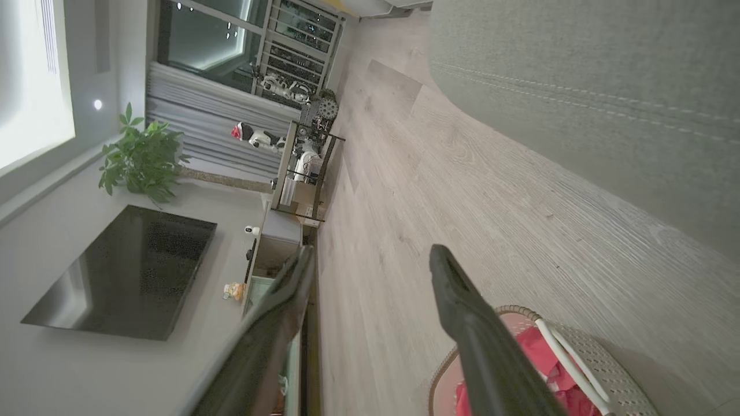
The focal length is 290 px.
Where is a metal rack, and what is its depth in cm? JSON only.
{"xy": [304, 161], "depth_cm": 316.3}
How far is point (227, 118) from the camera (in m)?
3.552
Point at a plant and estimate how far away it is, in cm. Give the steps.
Pixel: (141, 159)
Edge pixels: (109, 143), (177, 179)
Apparent size = sqrt((177 - 109)^2 + (179 - 143)^2) = 77 px
True size: about 83.1 cm
Depth = focal length * true size / apparent size = 290 * 83.1 / 77 = 313.0 cm
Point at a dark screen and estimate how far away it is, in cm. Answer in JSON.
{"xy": [122, 271], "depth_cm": 210.6}
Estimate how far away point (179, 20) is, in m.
3.290
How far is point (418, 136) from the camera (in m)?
1.157
